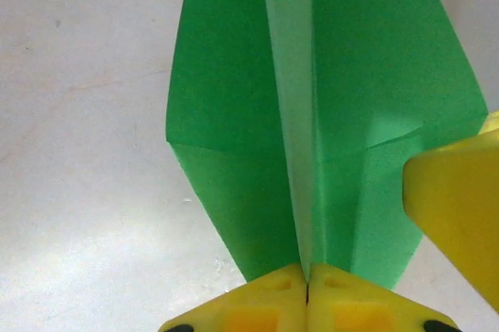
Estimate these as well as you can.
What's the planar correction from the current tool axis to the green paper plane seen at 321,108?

right: 4 millimeters and up: 33 millimeters

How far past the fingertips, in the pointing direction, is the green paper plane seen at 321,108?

37 millimeters

